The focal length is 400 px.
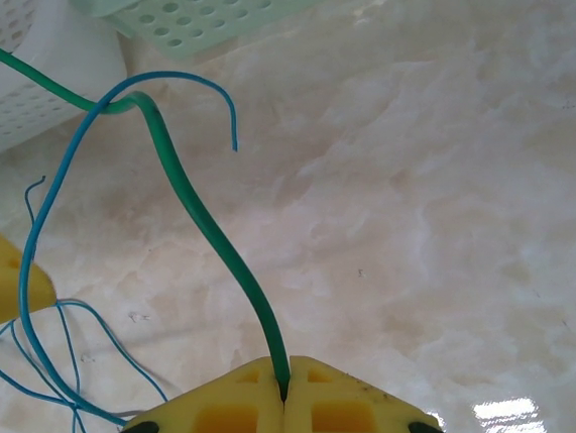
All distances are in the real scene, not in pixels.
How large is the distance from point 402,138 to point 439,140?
20 millimetres

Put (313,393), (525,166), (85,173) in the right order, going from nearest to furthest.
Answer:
(313,393)
(525,166)
(85,173)

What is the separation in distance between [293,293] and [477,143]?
0.135m

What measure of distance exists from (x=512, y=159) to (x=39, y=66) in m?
0.236

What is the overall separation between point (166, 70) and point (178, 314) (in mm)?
165

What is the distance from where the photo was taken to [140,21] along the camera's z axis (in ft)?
0.699

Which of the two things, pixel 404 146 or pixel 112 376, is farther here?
pixel 112 376

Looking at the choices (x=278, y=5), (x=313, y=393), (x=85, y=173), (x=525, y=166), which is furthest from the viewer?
(x=85, y=173)

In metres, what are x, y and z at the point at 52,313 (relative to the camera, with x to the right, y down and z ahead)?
(-0.171, 0.070, 0.282)

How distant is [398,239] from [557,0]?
0.498ft

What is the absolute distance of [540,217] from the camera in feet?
0.689

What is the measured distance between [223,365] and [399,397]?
10.8 cm

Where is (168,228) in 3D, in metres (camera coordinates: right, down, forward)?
(-0.079, 0.008, 0.263)

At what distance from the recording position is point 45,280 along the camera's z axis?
0.154m

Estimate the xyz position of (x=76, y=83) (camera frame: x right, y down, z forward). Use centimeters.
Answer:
(-12.1, -7.6, 22.6)

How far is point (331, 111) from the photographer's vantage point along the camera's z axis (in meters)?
0.241

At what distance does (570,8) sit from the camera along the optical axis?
0.699 feet

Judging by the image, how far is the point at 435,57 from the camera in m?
0.228

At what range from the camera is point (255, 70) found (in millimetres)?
255

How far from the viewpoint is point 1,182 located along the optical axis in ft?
0.987

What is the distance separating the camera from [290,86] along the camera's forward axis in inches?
9.78

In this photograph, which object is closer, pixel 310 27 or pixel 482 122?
pixel 482 122
